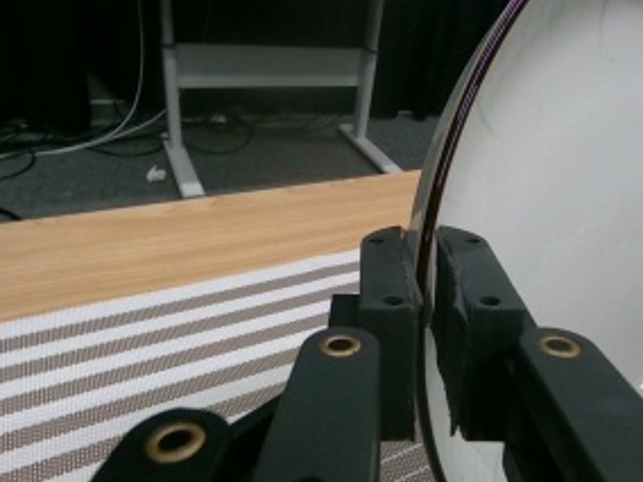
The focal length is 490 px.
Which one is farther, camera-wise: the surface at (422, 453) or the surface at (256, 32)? The surface at (256, 32)
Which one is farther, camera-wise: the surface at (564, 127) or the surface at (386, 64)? The surface at (386, 64)
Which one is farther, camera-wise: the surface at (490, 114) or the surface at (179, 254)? The surface at (179, 254)
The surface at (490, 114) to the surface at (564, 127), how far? 3 cm
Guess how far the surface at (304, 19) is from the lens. 191 cm
